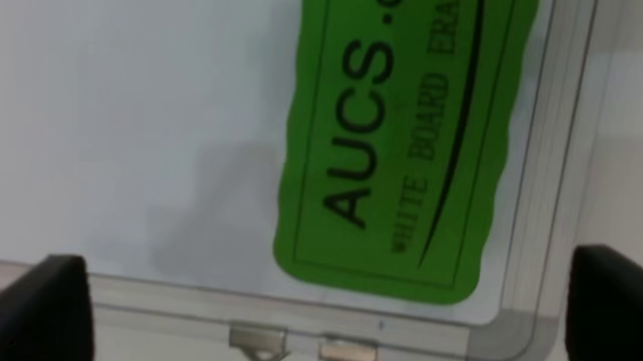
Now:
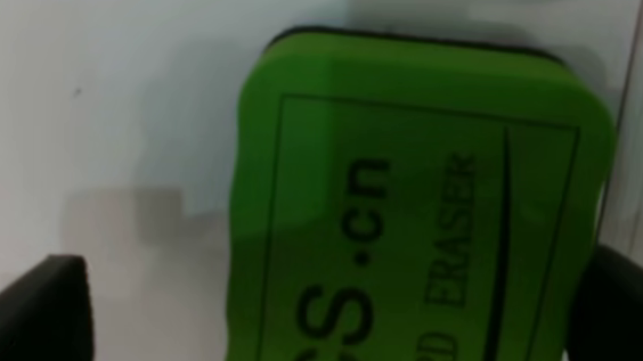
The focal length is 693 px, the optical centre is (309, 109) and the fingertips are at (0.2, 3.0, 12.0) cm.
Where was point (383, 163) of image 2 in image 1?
out of view
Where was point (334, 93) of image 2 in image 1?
out of view
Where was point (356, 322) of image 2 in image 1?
[382, 67]
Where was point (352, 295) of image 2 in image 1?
[380, 47]
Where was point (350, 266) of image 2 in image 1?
[379, 25]
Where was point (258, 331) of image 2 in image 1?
[316, 75]
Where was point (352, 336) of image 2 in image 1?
[379, 77]
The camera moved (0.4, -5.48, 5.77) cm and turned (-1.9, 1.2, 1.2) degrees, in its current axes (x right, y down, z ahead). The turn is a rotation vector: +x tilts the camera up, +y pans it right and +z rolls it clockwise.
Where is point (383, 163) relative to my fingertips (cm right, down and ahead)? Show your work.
Same point in image 1: out of view, so can't triangulate
Estimated depth ≈ 11.6 cm
Right of the camera = (x - centre x) * depth / focal length = (383 - 309) * 11.6 / 693 = 1.2 cm
Down from the camera = (y - centre y) * depth / focal length = (163 - 109) * 11.6 / 693 = 0.9 cm
From the fingertips = (right, down, depth) - fingertips = (1.2, 0.9, 11.6) - (0.2, 3.0, 12.0) = (1.0, -2.1, -0.4) cm
Between the fingers? no
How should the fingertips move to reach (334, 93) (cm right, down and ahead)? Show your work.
Same point in image 1: out of view, so can't triangulate
Estimated depth ≈ 11.3 cm
Right of the camera = (x - centre x) * depth / focal length = (334 - 309) * 11.3 / 693 = 0.4 cm
Down from the camera = (y - centre y) * depth / focal length = (93 - 109) * 11.3 / 693 = -0.3 cm
From the fingertips = (right, down, depth) - fingertips = (0.4, -0.3, 11.3) - (0.2, 3.0, 12.0) = (0.2, -3.3, -0.7) cm
Between the fingers? no
